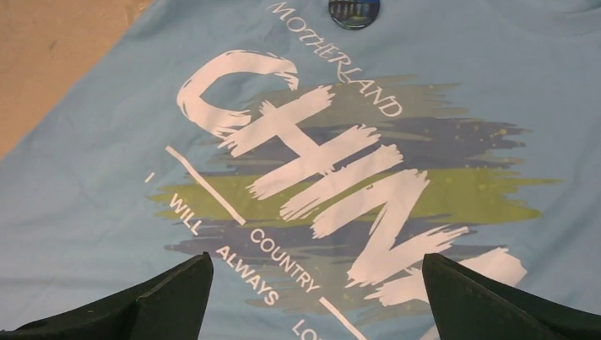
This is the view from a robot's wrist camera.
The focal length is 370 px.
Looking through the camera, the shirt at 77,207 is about 33.8 centimeters away.
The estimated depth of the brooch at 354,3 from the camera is 31.1 centimeters.
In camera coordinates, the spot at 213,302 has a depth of 31.9 centimeters.
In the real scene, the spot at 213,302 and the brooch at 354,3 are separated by 28.4 centimeters, point to point.
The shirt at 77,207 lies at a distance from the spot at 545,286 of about 40.8 centimeters.
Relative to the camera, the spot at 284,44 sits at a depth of 32.1 centimeters.
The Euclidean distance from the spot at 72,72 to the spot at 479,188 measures 37.6 centimeters.
